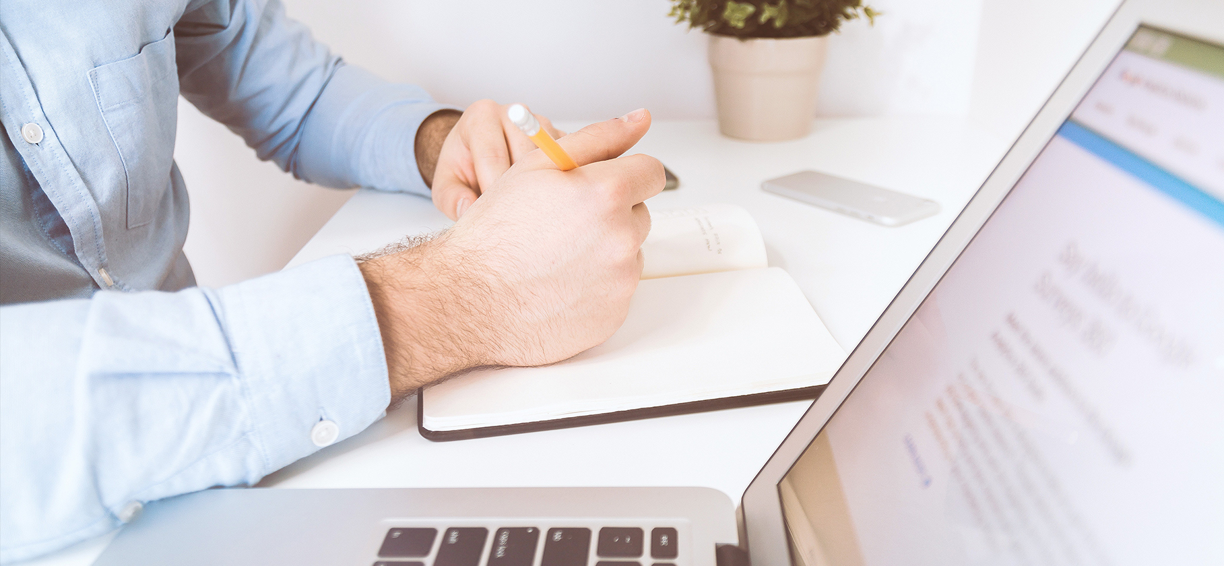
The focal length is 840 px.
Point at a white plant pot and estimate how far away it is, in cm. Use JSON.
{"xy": [766, 85], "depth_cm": 74.2}
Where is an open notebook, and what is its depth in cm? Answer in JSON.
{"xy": [665, 341], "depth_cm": 39.5}
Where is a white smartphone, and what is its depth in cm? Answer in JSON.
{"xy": [852, 197], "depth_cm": 59.0}
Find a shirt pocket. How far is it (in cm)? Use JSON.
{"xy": [141, 121], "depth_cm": 52.3}
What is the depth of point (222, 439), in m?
0.325
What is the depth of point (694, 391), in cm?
35.5
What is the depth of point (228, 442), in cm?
32.5
